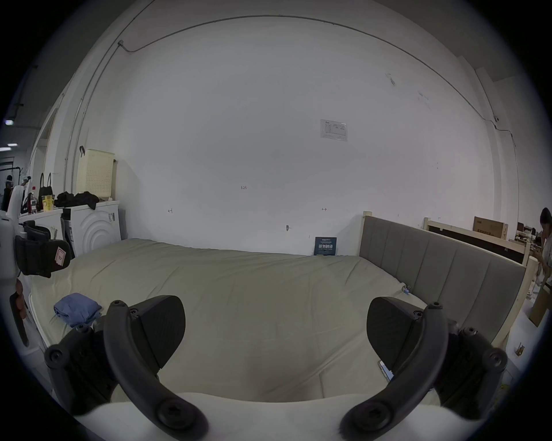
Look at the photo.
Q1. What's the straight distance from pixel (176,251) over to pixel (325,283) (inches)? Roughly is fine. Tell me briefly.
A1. Going straight from pixel (176,251) to pixel (325,283) covers 38 in.

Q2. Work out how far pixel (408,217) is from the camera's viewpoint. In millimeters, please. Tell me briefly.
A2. Pixel (408,217) sits 1218 mm from the camera.

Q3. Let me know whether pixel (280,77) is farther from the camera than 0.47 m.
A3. Yes.

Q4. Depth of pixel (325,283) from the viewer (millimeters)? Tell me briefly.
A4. In camera coordinates, pixel (325,283) has a depth of 729 mm.

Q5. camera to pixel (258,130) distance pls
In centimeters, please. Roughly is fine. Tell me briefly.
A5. The z-distance from the camera to pixel (258,130) is 111 cm.

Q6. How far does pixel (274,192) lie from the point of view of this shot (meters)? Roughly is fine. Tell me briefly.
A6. The z-distance from the camera to pixel (274,192) is 1.18 m.

